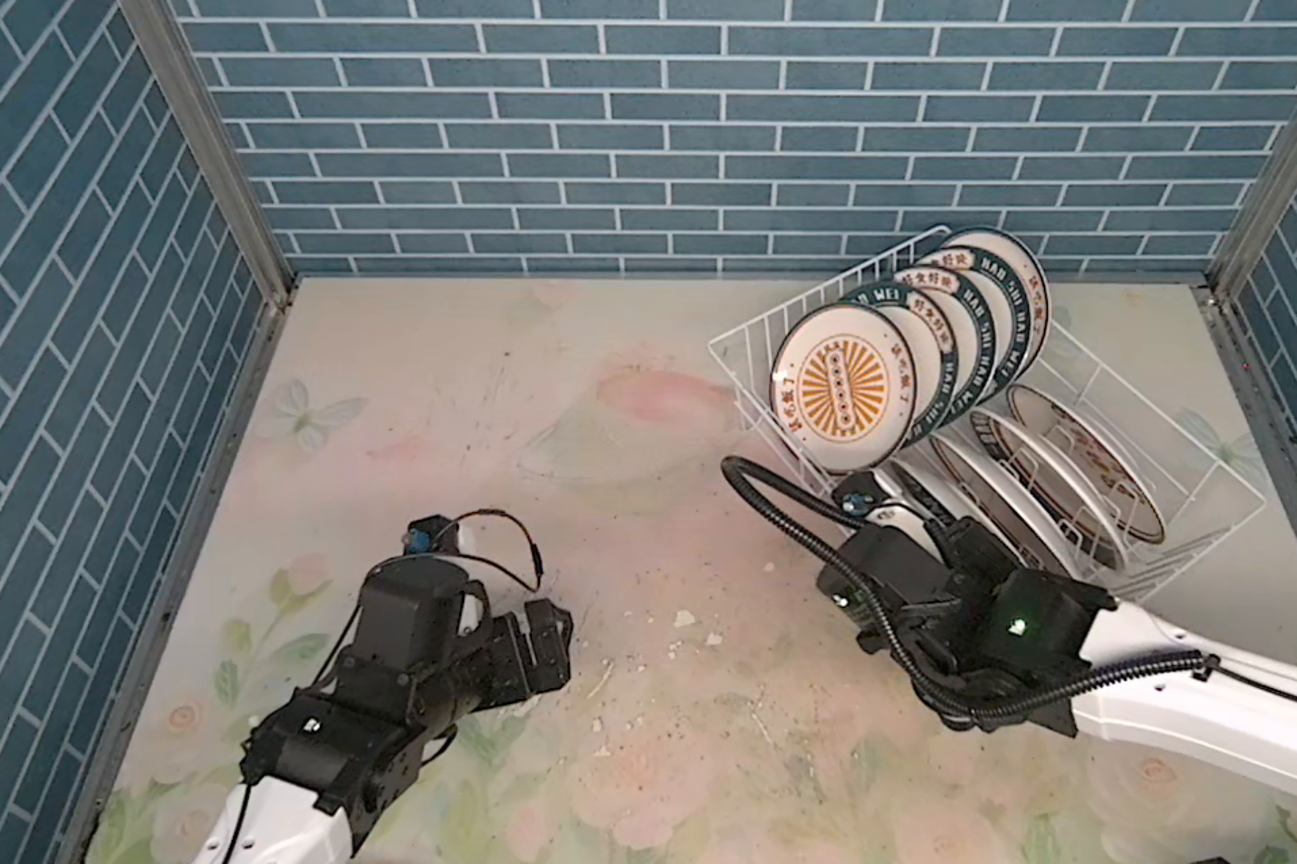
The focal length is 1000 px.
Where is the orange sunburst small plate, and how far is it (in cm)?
(845, 382), 103.5 cm
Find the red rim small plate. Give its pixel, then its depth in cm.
(1039, 314), 102.9 cm
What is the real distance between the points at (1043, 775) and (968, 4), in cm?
72.4
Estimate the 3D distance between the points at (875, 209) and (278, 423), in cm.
72.2
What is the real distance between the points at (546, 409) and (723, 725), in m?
0.400
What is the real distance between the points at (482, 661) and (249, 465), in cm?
48.6
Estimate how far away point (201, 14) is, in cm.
99.2
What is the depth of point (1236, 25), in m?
1.011
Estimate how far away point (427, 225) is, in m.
1.213
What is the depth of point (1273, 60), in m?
1.045
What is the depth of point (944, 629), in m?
0.599
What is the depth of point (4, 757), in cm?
78.6
